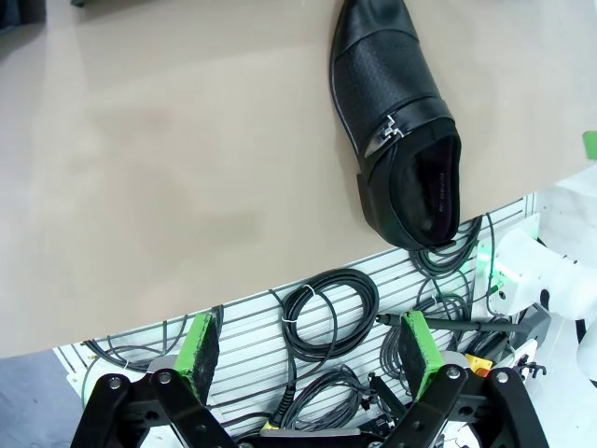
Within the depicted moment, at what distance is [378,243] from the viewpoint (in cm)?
37.9

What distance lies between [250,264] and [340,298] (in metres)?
0.27

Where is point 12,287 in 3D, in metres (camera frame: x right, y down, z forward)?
(-0.304, 0.064, 0.262)

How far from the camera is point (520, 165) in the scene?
0.42 metres

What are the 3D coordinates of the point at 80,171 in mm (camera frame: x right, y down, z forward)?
(-197, -50, 259)

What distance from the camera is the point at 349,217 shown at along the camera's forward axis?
0.36m

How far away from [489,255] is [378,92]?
539 mm

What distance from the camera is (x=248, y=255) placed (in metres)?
0.34

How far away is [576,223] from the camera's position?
1.36 metres

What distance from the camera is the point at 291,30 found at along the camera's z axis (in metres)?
0.28

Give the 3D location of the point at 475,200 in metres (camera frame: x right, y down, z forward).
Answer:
(0.238, -0.036, 0.408)

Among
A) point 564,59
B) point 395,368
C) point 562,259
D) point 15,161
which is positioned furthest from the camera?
point 395,368

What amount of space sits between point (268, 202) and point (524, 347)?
0.91 m

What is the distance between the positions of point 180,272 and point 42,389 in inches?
64.74

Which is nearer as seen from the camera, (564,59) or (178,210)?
(178,210)

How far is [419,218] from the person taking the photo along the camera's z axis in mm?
294

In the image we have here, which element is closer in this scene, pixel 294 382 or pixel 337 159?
pixel 337 159

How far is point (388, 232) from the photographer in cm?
31.0

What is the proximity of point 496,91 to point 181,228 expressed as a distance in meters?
0.42

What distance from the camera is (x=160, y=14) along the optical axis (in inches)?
9.33

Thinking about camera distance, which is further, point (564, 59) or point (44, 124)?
point (564, 59)

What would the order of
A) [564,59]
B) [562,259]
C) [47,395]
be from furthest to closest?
[47,395] → [562,259] → [564,59]

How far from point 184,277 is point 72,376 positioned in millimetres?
373
